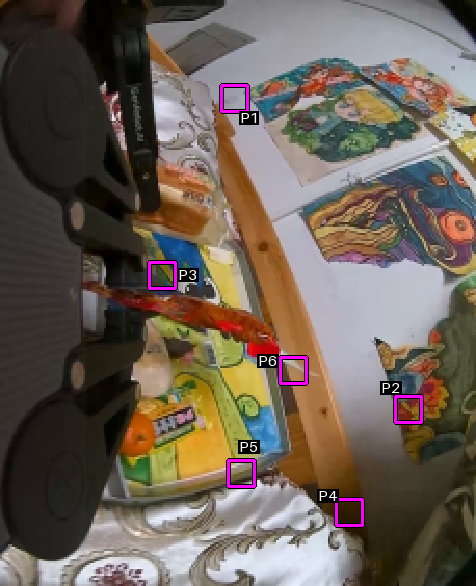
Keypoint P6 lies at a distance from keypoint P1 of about 85.2 centimetres.
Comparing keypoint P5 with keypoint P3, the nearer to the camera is keypoint P5.
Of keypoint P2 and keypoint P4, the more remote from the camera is keypoint P2.
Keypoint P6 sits 37.6 centimetres from the camera.
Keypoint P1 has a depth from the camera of 73.4 centimetres.
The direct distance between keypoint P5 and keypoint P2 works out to 28.9 centimetres.
